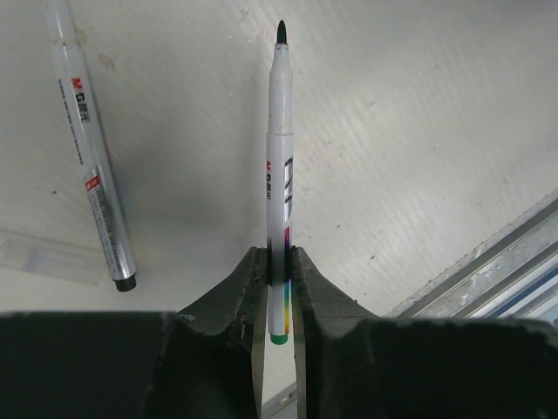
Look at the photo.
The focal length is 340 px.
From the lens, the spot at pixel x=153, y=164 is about 5.7 in away.
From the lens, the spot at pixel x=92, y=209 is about 5.5 in away.
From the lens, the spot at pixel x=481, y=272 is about 8.2 in away.
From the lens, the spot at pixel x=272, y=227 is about 5.3 in away.
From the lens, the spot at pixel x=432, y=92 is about 6.1 in away.
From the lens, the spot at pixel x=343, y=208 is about 6.7 in away.
